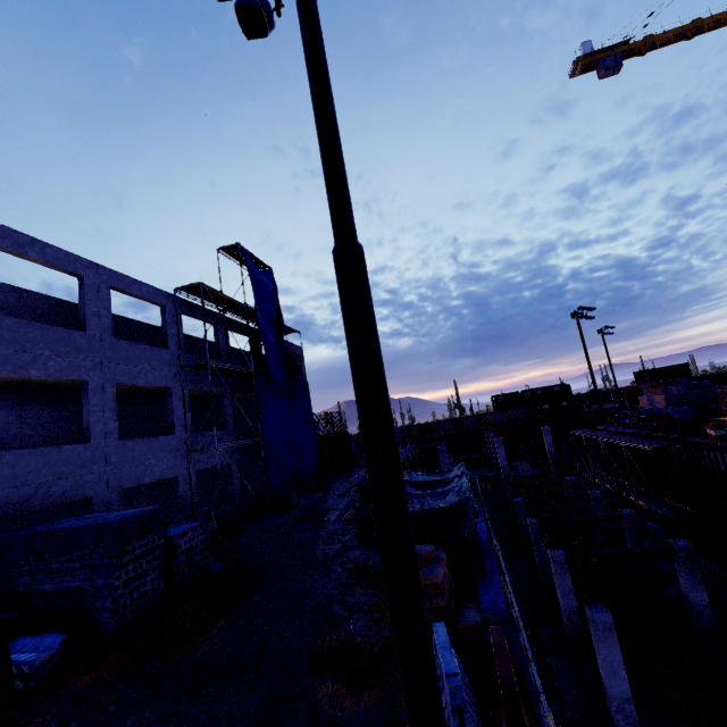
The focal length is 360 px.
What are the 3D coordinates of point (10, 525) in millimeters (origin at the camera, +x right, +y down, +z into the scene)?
(-12902, 5921, 13297)

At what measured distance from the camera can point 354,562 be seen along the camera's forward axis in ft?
33.8

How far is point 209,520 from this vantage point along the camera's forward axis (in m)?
14.0

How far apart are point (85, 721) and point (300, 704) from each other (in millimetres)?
3740

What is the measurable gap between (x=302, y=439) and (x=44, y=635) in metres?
18.0

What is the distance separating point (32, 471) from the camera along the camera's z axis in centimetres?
1078

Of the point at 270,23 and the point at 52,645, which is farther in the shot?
the point at 52,645

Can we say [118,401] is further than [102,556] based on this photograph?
Yes

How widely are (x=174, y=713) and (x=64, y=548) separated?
16.7 ft

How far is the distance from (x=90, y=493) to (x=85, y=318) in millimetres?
6230

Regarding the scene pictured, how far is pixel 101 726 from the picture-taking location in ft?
19.1

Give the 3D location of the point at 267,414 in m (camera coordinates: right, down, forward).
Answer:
(-5.66, 2.98, 21.45)

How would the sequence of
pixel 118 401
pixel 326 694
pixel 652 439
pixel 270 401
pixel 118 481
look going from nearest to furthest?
1. pixel 326 694
2. pixel 118 481
3. pixel 118 401
4. pixel 270 401
5. pixel 652 439

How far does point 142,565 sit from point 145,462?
6666mm

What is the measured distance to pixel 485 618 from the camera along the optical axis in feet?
21.4

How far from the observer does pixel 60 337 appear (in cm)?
1237

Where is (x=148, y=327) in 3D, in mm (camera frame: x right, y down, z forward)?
(-12714, -2113, 21469)

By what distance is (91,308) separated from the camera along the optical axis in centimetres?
1370

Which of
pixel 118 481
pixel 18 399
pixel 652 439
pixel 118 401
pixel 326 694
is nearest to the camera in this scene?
pixel 326 694

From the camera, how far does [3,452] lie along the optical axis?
402 inches

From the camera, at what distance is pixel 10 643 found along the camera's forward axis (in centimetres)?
780

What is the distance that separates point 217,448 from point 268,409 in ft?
17.3

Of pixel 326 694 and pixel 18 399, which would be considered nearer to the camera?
pixel 326 694
